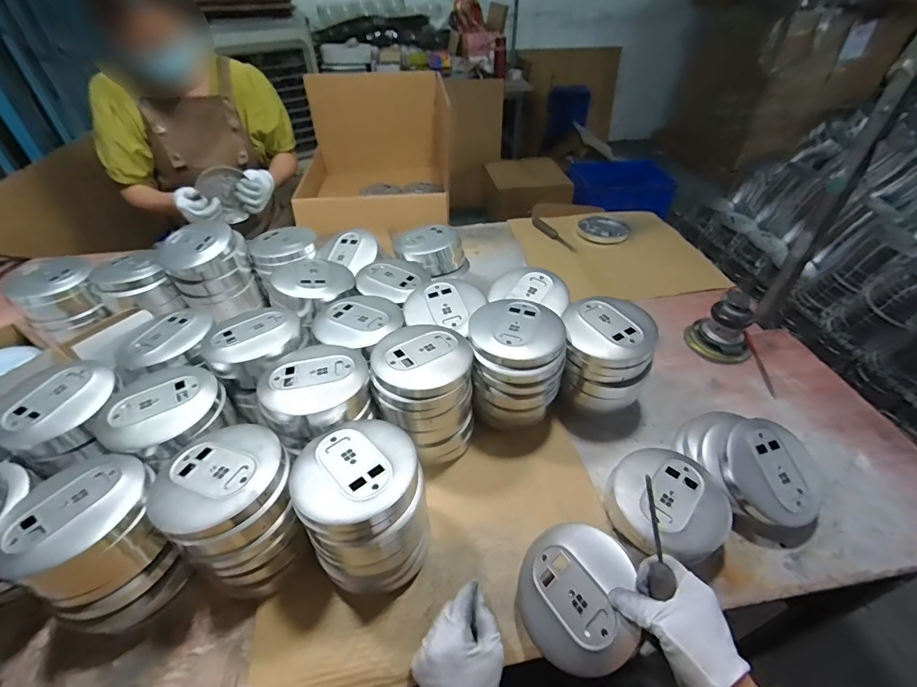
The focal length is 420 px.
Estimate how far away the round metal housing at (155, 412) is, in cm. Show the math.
Edges: (106, 449), (219, 381)
Real span ≈ 17.3 cm
Apparent span = √((219 − 106)² + (449 − 381)²) = 132 px
Depth = focal length × real span ÷ apparent span = 420 × 17.3 ÷ 132 = 55.0 cm
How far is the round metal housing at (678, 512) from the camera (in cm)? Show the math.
Edges: (605, 507), (731, 508)
Real span ≈ 16.5 cm
Apparent span = √((731 − 605)² + (508 − 507)²) = 126 px
Depth = focal length × real span ÷ apparent span = 420 × 16.5 ÷ 126 = 55.0 cm
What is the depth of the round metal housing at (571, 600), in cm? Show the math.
Edges: (581, 523), (581, 678)
Real span ≈ 16.5 cm
Apparent span = 678 − 523 = 155 px
Depth = focal length × real span ÷ apparent span = 420 × 16.5 ÷ 155 = 44.7 cm
